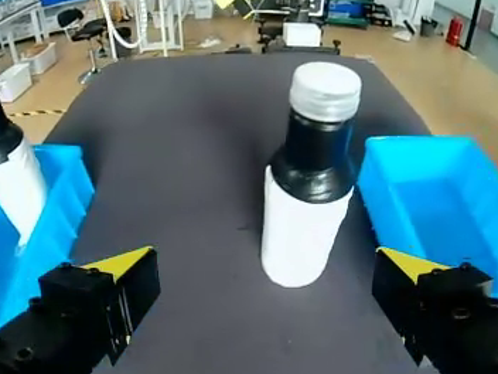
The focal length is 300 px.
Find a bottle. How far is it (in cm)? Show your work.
Position in the image: (310, 174)
Endpoints: (266, 172), (354, 177)
Size in the image = sqrt((354 - 266)^2 + (177 - 172)^2) = 88 px
Physical size: about 5.9 cm
Depth = focal length * physical size / size in the image = 300 * 5.9 / 88 = 20.1 cm
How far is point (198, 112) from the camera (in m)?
0.489
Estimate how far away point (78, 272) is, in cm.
7.2
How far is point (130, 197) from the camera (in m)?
0.333
